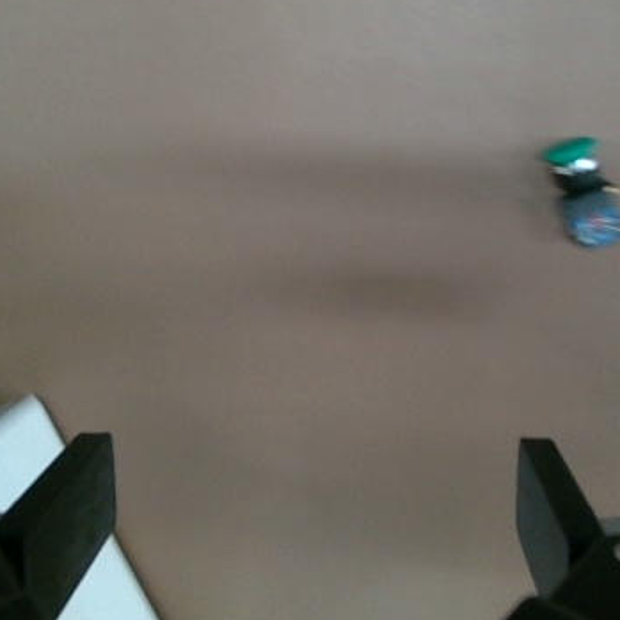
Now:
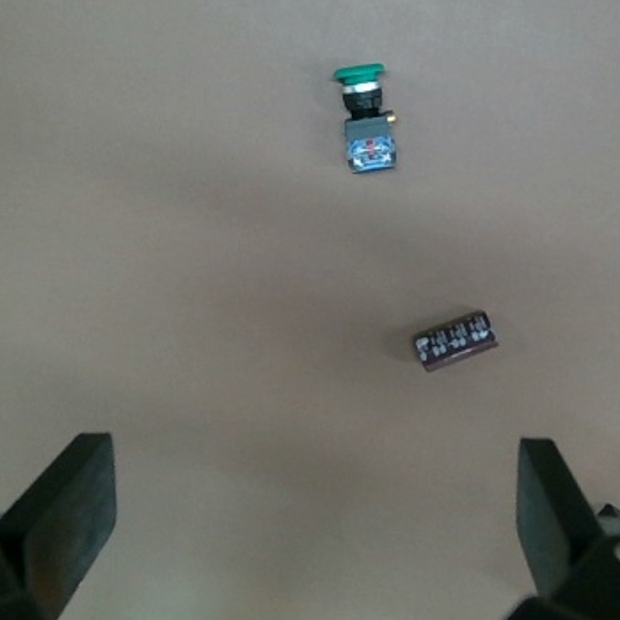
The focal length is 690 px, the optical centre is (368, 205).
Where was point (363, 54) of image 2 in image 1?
[566, 128]
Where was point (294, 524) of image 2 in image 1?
hidden
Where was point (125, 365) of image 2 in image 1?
[382, 470]
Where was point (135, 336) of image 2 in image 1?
[388, 442]
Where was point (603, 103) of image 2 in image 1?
out of view
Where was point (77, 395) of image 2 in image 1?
[341, 506]
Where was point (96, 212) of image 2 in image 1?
[330, 332]
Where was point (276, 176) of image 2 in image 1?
[499, 265]
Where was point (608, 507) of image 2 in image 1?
out of view
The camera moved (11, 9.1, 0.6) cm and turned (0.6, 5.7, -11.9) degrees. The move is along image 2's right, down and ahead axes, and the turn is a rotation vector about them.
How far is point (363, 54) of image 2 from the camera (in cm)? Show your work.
In image 1: (566, 128)
Lens distortion: small
With the camera's turn undone = (566, 128) rotated by (-0.6, -5.7, 11.9) degrees = (504, 171)
Disparity in x = 504 - 363 = 141 px
Pixels from centre = 504 - 368 = 136 px
Depth = (focal length * move right - pixels from centre * move ahead) / disparity = (690 * 11 - 136 * 0.6) / 141 = (7590 - 81.6) / 141 = 7508.4 / 141 = 53.3 cm
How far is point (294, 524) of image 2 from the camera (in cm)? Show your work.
In image 1: hidden, so can't triangulate
Depth by eye: about 59.5 cm
